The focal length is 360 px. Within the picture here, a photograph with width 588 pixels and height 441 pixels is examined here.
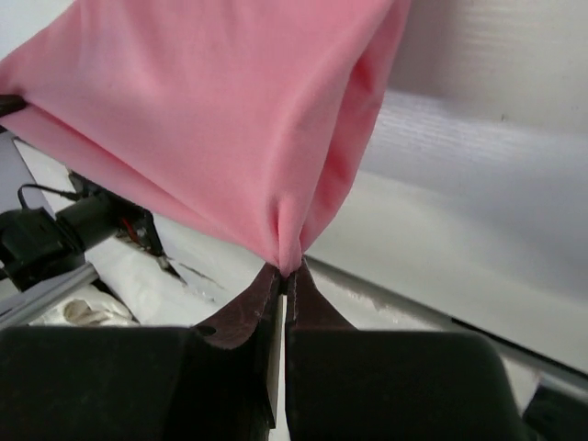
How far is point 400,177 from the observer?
0.681ft

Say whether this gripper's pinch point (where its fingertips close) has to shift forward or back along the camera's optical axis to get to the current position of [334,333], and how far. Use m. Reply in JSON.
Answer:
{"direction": "back", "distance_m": 0.116}

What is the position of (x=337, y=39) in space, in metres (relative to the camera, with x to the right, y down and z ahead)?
(0.016, -0.079, 0.159)

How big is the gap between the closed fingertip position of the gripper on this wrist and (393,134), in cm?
9.7

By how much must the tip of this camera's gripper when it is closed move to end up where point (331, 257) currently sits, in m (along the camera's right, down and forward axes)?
(0.028, 0.012, 0.133)

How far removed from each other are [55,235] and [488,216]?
0.456m

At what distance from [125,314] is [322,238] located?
676 millimetres

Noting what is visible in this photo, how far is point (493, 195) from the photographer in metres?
0.180

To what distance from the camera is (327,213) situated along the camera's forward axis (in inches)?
6.56

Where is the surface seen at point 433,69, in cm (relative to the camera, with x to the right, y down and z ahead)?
(6.1, -6.9, 16.6)

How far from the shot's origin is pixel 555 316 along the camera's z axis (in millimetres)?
195

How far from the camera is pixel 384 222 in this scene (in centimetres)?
23.2

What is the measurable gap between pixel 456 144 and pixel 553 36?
0.057 m

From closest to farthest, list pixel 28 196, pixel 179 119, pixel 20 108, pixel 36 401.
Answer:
1. pixel 36 401
2. pixel 179 119
3. pixel 20 108
4. pixel 28 196

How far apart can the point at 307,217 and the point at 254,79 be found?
0.081 meters

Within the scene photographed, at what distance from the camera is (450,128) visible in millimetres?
176

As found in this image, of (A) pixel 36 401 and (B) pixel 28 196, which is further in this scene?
(B) pixel 28 196

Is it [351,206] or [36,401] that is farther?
[351,206]

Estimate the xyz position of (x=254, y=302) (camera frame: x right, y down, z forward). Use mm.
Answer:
(-12, 22, 94)

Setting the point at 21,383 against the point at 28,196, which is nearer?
the point at 21,383

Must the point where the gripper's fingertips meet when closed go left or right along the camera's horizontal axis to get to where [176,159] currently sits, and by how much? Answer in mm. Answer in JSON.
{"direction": "left", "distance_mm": 60}

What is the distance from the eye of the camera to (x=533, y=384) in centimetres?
22.3

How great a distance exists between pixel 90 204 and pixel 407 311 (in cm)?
41.7

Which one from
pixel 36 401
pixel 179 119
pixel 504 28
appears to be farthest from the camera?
pixel 179 119

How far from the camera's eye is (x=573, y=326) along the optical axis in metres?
0.191

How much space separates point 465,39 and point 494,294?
14.2 centimetres

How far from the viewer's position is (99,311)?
76.5cm
